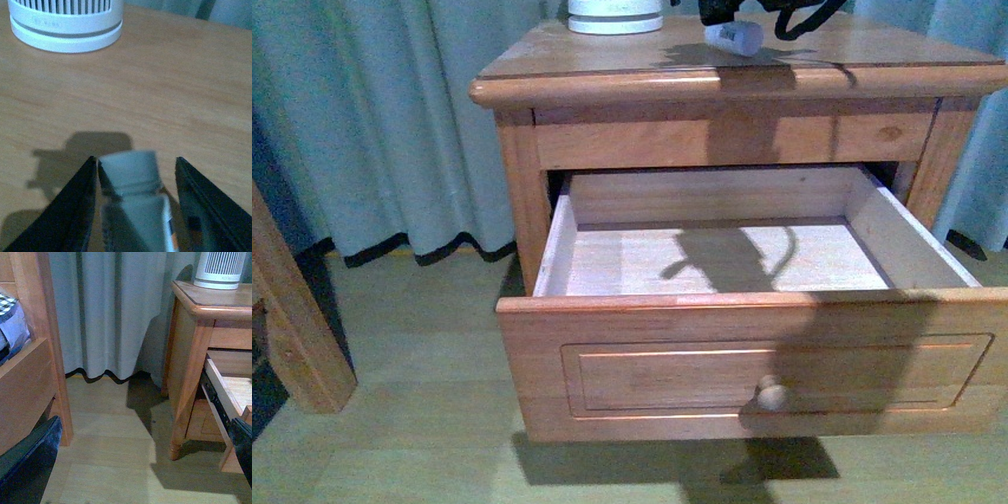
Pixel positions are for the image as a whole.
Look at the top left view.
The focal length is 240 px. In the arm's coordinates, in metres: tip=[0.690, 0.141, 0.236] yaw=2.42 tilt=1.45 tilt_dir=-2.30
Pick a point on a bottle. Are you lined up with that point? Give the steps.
Bottle: pixel (131, 199)
Spot straight below the gripper: (134, 165)
Error right in the picture ≈ -0.002 m
Error up in the picture ≈ -0.018 m
Picture right, in the arm's axes = (cos(yaw), sin(yaw)) = (cos(2.42), sin(2.42)) = (-0.751, 0.661)
Picture up, in the arm's axes = (-sin(yaw), cos(yaw)) = (-0.661, -0.751)
Move = error right · picture right + error up · picture up = -0.002 · (-0.751, 0.661) + (-0.018) · (-0.661, -0.751) = (0.013, 0.012) m
Goal = tip + move = (0.690, 0.141) + (0.013, 0.012) = (0.703, 0.153) m
Length of the move = √(0.013² + 0.012²) = 0.018 m
Lined up (within 0.02 m)? 0.018 < 0.02, so yes
